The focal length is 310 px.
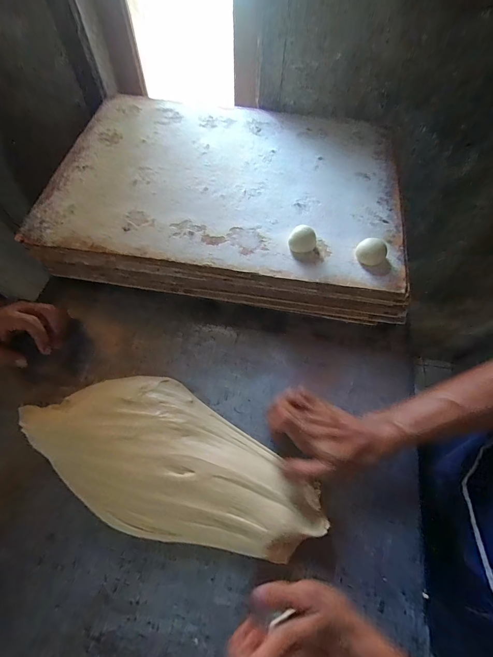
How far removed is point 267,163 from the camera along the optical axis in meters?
0.575

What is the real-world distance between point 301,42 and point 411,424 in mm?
677

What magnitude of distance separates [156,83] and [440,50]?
779 millimetres

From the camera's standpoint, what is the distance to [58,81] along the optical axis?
75.7 cm

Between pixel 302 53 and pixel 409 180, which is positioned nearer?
pixel 302 53

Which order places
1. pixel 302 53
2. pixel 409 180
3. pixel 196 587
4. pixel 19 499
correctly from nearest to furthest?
1. pixel 196 587
2. pixel 19 499
3. pixel 302 53
4. pixel 409 180

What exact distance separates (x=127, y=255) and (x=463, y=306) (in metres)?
1.212

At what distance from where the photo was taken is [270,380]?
18.37 inches

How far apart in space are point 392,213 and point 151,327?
0.442m

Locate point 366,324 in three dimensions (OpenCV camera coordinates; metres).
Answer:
(0.199, -0.006, 0.510)

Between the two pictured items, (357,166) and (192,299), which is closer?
(192,299)

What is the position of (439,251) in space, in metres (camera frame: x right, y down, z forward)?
(0.566, -0.227, 0.902)

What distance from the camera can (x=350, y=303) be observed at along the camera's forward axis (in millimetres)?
479

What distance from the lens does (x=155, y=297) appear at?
0.525 m

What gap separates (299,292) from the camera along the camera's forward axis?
18.71 inches

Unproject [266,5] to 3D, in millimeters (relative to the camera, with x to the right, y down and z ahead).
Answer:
(39, -614, 585)

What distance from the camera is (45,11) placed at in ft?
2.071

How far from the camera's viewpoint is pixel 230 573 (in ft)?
1.161

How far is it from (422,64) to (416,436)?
2.277ft

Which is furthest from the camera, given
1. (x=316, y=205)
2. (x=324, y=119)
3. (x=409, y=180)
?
(x=409, y=180)

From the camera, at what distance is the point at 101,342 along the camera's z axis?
0.487m

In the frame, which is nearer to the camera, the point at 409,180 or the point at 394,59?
the point at 394,59

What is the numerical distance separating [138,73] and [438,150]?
71.2 cm
